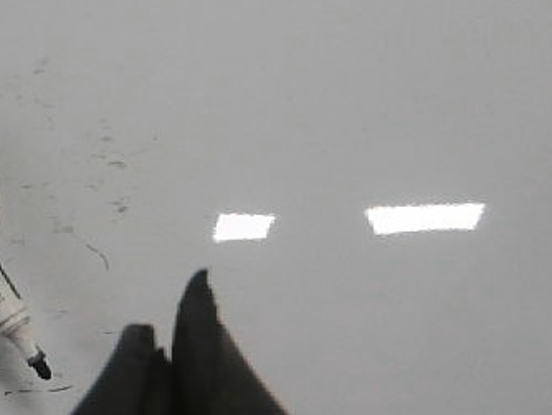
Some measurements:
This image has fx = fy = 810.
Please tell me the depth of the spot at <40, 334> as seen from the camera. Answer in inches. 12.4 inches
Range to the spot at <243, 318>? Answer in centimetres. 32.7 centimetres
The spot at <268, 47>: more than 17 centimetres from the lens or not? Yes
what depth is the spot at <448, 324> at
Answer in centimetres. 33.8 centimetres
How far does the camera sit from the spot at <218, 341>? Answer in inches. 4.5 inches
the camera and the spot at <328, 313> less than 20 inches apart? Yes
